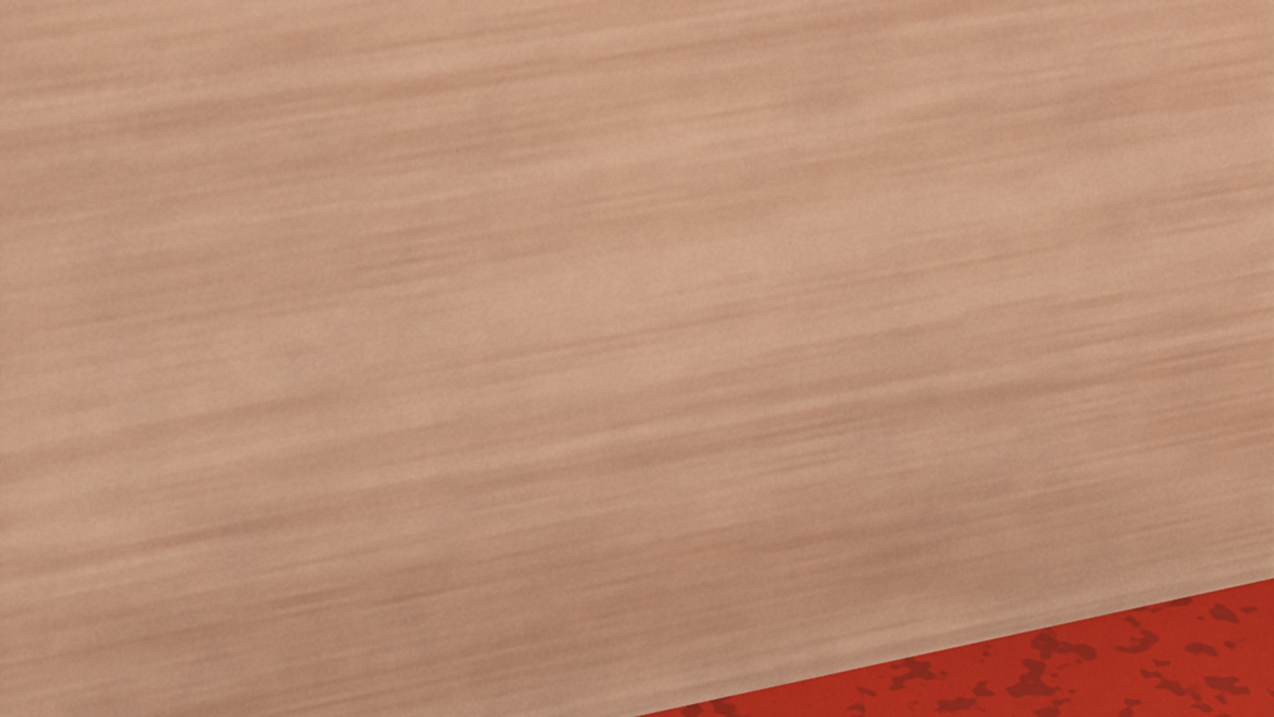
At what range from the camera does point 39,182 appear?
0.54m

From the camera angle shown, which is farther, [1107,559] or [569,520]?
[1107,559]

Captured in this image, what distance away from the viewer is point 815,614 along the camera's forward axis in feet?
2.09

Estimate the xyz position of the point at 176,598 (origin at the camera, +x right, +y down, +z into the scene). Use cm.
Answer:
(-7.4, 3.9, 58.2)

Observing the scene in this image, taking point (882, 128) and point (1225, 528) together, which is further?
point (1225, 528)

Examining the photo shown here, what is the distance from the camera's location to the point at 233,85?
1.772 feet

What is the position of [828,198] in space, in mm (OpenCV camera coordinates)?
(31, -26, 593)

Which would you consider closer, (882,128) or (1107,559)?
(882,128)

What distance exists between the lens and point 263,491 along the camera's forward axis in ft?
1.90

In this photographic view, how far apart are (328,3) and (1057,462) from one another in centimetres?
17.3

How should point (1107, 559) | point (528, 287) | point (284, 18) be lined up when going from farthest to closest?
point (1107, 559)
point (528, 287)
point (284, 18)

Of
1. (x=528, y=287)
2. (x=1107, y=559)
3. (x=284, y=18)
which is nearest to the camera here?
(x=284, y=18)

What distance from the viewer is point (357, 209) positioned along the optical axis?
0.56 metres

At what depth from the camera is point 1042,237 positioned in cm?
61.5

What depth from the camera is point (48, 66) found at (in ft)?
1.73

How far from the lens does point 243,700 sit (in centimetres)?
59.7

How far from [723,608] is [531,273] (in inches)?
3.24

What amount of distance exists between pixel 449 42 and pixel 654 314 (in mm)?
65

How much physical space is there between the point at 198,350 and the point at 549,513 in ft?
0.24

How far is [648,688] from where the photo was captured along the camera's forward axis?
0.63 meters

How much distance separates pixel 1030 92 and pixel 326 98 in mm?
123

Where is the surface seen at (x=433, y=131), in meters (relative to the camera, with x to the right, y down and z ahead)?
(-0.031, -0.035, 0.558)

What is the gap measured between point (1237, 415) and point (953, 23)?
0.11m
